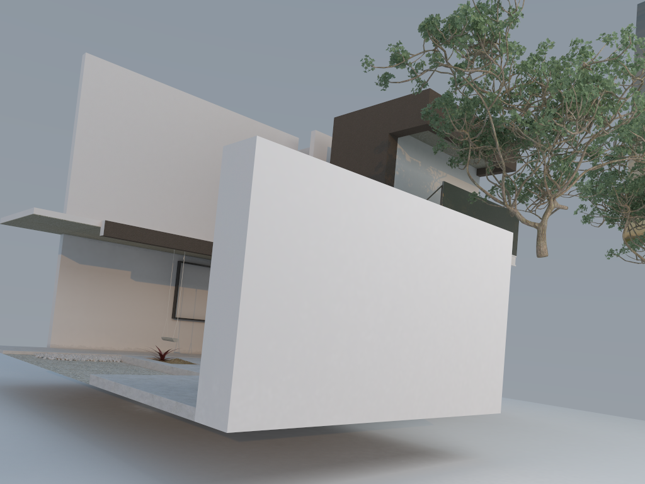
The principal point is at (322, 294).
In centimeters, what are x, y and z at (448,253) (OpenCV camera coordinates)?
(143, -46, 632)

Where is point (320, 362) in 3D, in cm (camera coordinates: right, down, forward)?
(-1, 60, 498)

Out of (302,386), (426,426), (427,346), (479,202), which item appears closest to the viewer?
(302,386)

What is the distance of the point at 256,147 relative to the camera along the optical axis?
4458 millimetres

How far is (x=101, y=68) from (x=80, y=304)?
4732mm

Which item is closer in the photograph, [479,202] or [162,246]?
[162,246]

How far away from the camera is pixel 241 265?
4413 mm

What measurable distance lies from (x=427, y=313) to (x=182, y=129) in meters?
8.58

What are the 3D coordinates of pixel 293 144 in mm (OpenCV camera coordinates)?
(-753, -3939, 14616)

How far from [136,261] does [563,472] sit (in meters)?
8.89

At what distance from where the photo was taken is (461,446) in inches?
318

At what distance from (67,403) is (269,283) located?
5.69 m

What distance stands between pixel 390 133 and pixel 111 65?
589cm

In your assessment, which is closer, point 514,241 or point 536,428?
point 536,428

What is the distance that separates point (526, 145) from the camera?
10.3 metres

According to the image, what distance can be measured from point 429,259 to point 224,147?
2548 millimetres

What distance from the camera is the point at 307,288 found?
486 centimetres

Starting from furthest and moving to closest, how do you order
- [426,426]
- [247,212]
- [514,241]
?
[514,241] > [426,426] > [247,212]

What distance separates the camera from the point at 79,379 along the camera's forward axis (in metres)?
6.73

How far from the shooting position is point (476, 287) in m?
6.73

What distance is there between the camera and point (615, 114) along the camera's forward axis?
8.22 metres

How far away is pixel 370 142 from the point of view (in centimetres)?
1214
